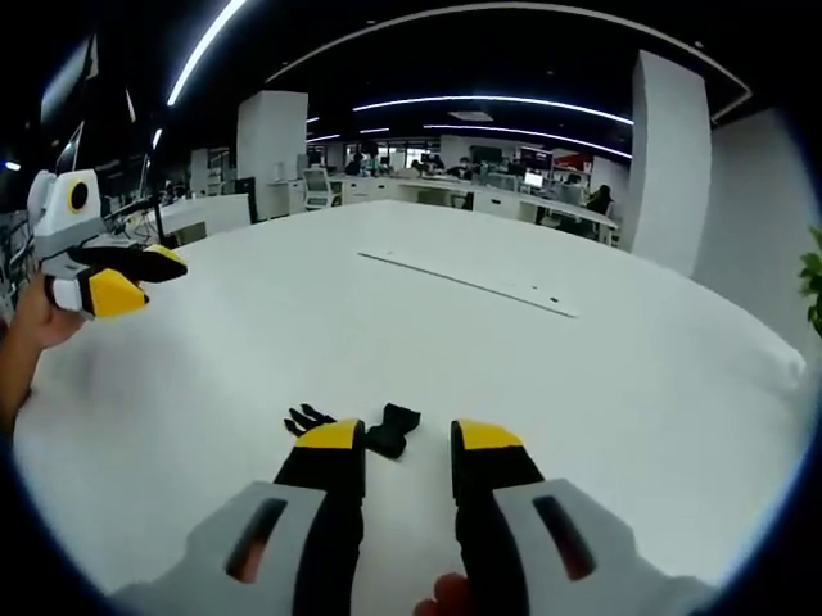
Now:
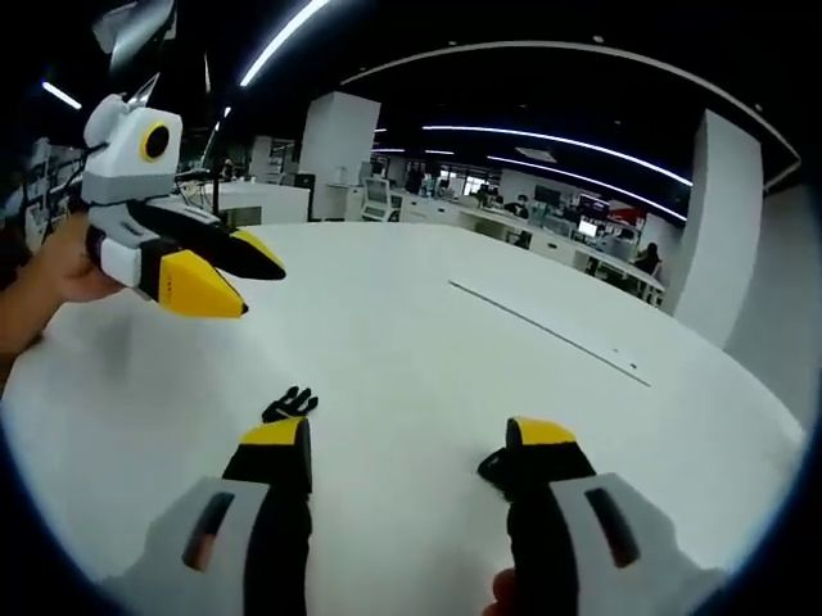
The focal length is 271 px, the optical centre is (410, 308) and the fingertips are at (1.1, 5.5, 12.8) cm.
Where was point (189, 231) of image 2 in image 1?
[111, 256]
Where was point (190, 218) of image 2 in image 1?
[114, 247]
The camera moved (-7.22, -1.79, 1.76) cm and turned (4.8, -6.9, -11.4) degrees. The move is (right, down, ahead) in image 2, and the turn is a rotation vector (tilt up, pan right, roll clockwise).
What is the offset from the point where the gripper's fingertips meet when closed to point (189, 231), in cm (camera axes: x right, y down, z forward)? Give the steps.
In image 1: (111, 256)
Lens distortion: too large to triangulate
Depth ≈ 13.6 cm
Right of the camera ≈ -15.4 cm
Down from the camera ≈ -5.4 cm
From the fingertips = (right, down, depth) - fingertips = (-15.4, -5.4, 13.6) - (1.1, 5.5, 12.8) = (-16.5, -10.9, 0.8) cm
Between the fingers? no
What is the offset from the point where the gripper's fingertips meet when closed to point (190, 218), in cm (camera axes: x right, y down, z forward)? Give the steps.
In image 1: (114, 247)
Lens distortion: too large to triangulate
Depth ≈ 13.4 cm
Right of the camera ≈ -15.3 cm
Down from the camera ≈ -6.3 cm
From the fingertips = (right, down, depth) - fingertips = (-15.3, -6.3, 13.4) - (1.1, 5.5, 12.8) = (-16.4, -11.8, 0.6) cm
Between the fingers? no
